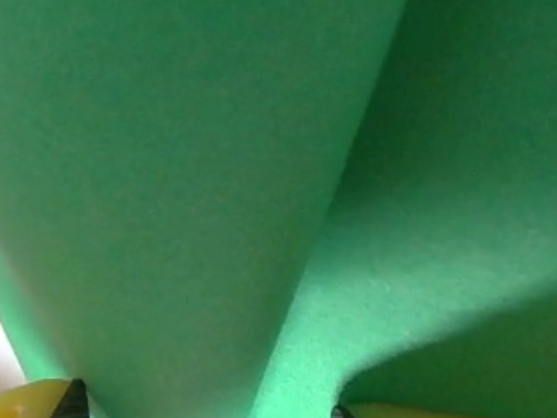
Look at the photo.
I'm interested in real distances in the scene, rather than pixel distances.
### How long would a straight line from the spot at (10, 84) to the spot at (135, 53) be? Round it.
0.02 m

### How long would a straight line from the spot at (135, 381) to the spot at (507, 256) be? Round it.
0.05 m

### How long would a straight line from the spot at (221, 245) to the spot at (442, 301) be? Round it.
0.02 m

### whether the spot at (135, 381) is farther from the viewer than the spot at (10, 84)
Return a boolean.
true

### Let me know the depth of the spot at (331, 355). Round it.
0.08 m

